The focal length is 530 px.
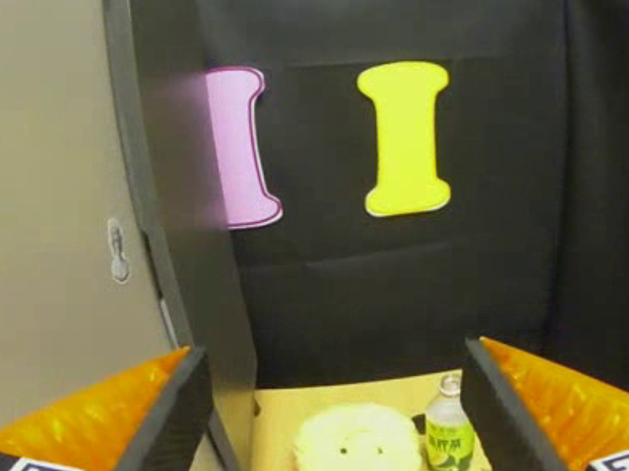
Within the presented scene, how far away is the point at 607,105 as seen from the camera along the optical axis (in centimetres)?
76.9

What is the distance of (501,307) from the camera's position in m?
1.006

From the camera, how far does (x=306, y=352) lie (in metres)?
1.024

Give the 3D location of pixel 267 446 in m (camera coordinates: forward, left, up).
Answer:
(0.733, 0.071, -0.367)

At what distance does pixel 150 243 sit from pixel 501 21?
28.88 inches

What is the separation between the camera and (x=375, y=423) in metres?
0.645

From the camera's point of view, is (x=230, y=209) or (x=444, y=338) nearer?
(x=230, y=209)

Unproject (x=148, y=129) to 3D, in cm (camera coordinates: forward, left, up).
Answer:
(38.9, 13.0, 9.0)

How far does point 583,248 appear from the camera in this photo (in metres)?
0.900

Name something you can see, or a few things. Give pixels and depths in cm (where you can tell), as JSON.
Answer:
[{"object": "pale slipper", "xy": [356, 457], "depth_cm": 59.4}, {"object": "small bottle", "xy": [448, 434], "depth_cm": 56.7}, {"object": "shoe cabinet door", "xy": [171, 95]}]

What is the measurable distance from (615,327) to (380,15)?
765 millimetres

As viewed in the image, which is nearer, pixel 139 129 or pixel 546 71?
pixel 139 129

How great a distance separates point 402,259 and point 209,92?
0.480 m

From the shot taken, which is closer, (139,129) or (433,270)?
(139,129)

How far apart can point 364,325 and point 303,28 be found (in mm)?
634

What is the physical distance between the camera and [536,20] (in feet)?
2.614

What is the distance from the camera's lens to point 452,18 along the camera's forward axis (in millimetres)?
794

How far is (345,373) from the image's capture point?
104.7 centimetres
